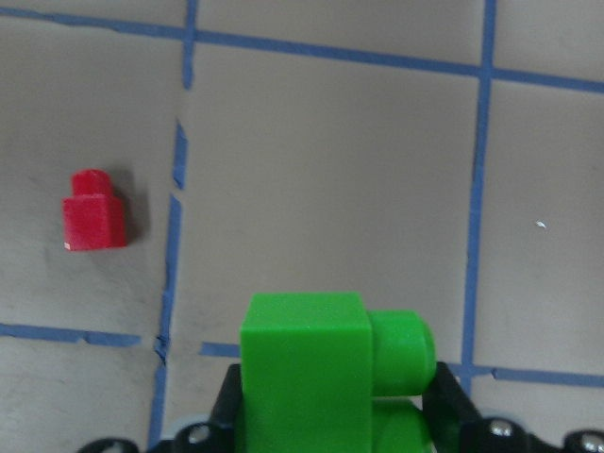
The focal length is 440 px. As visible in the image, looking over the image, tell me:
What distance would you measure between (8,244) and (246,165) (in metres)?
0.190

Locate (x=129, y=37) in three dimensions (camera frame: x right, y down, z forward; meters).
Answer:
(-0.135, -0.147, 0.340)

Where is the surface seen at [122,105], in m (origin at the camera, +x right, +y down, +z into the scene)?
(-0.140, -0.094, 0.339)

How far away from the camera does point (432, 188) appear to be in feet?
1.153

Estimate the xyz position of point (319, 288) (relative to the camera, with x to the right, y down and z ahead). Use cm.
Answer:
(1.2, 4.9, 34.5)

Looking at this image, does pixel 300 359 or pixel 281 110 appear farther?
pixel 281 110

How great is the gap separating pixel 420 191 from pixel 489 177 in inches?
2.28

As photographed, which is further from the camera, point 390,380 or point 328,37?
point 328,37

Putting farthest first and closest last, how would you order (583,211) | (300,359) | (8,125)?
1. (583,211)
2. (8,125)
3. (300,359)

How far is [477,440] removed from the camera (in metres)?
0.108

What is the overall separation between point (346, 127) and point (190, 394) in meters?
0.241

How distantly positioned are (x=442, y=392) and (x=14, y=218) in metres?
0.335

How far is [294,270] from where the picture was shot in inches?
13.54

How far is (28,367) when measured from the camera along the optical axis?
0.332 m

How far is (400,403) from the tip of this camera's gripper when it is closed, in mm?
26

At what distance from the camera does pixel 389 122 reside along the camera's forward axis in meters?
0.351

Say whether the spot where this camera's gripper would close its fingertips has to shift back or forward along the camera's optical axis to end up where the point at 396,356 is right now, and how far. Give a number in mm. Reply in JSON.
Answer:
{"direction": "back", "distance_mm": 24}

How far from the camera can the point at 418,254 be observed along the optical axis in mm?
350

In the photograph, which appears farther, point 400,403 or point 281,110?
point 281,110

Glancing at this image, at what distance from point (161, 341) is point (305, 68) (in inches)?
9.46

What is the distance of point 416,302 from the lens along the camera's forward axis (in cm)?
34.9

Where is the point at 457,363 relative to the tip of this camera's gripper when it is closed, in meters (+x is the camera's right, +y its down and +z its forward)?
(0.110, 0.052, 0.189)

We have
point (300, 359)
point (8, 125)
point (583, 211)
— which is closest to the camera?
point (300, 359)

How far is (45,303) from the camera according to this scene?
1.093 ft

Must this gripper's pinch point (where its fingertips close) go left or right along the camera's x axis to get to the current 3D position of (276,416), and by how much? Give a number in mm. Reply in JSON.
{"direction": "left", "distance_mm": 20}

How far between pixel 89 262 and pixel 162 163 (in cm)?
9.4

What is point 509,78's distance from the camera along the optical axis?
0.357 metres
